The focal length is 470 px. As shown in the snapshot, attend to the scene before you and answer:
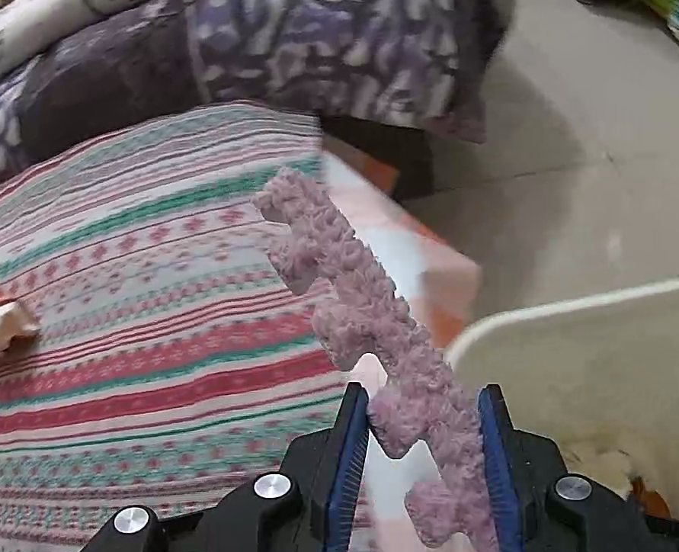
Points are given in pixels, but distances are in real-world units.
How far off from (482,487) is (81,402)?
0.26 meters

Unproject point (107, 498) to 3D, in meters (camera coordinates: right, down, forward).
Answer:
(-0.139, 0.123, 0.225)

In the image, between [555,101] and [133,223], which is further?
[555,101]

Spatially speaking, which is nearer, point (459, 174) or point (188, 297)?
point (188, 297)

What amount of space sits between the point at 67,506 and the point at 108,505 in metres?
0.04

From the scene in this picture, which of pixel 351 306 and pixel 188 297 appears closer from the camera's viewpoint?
pixel 351 306

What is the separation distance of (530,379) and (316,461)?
187 mm

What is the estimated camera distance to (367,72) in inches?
16.48

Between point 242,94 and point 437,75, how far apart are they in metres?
0.20

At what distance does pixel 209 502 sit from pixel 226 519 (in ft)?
0.54

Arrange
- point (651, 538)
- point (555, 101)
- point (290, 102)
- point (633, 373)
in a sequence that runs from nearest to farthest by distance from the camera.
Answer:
1. point (651, 538)
2. point (633, 373)
3. point (290, 102)
4. point (555, 101)

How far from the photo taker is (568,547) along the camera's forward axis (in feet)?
0.20

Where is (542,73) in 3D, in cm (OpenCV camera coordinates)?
(36.4, -38.4, 76.1)

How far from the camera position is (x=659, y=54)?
732 millimetres

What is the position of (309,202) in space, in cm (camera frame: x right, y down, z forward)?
(-0.9, -2.2, 14.3)

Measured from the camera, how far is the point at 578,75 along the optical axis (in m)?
0.73

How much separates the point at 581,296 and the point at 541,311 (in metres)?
0.33

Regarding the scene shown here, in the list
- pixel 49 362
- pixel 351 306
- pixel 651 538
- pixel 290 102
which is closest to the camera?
pixel 651 538

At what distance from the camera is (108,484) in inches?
9.01

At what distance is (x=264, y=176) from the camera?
1.067 feet

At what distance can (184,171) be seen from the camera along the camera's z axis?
14.58 inches

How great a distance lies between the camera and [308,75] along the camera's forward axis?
43.9 cm

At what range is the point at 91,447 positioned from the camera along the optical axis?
9.65 inches
